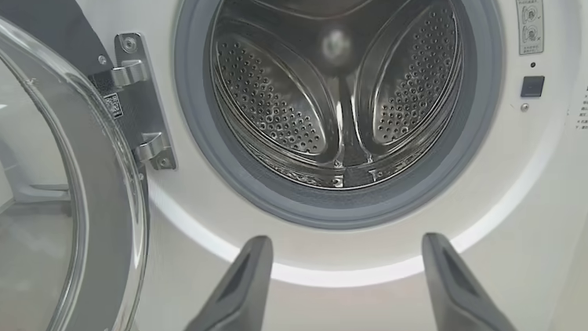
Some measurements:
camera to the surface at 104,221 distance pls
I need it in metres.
0.291 m.
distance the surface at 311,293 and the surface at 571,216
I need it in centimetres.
32.2 cm.
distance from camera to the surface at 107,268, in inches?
11.5 in.
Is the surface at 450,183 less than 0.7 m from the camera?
Yep.
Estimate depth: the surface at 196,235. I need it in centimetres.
44.5 cm.
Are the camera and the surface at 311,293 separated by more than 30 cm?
Yep.
